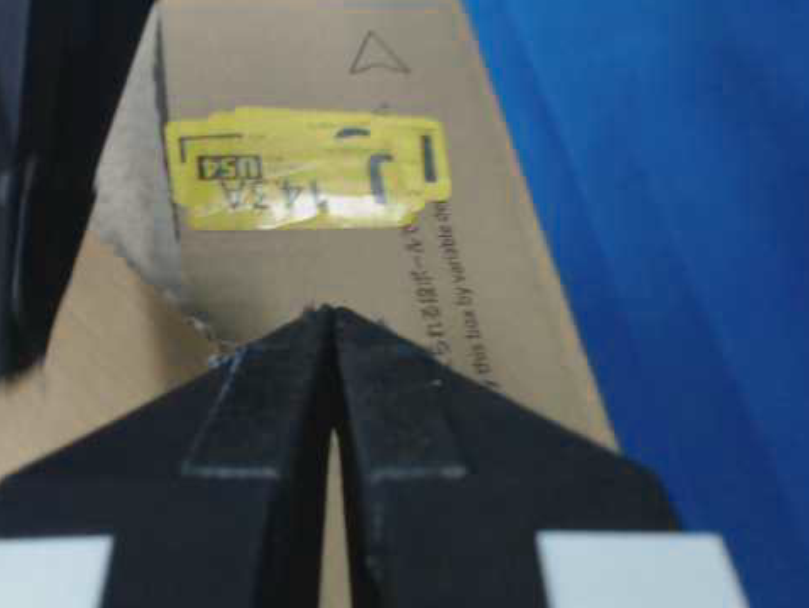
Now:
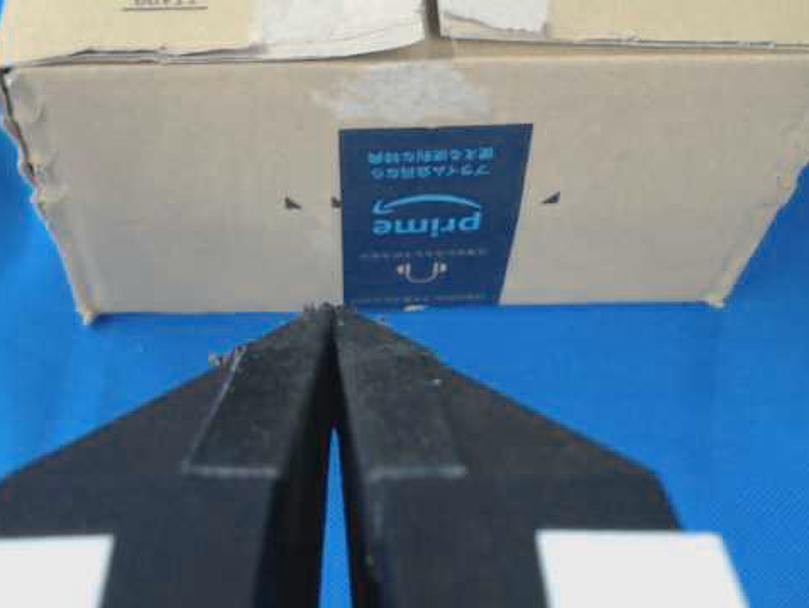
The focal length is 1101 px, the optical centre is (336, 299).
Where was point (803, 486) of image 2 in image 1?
out of view
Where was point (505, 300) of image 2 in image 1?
out of view
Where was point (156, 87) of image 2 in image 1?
out of view
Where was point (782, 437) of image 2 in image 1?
out of view
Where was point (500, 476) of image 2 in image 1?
on the gripper
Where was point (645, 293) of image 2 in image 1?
out of view
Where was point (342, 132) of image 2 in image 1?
out of view
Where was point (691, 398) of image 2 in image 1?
out of view
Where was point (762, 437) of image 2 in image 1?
out of view
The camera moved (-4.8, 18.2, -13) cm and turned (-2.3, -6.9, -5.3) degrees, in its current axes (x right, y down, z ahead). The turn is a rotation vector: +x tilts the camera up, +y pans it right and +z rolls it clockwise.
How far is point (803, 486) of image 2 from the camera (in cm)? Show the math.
Same point in image 1: out of view, so can't triangulate
Depth by eye ≈ 30.6 cm
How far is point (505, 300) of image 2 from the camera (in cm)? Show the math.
Same point in image 1: out of view, so can't triangulate
Depth by eye ≈ 33.5 cm
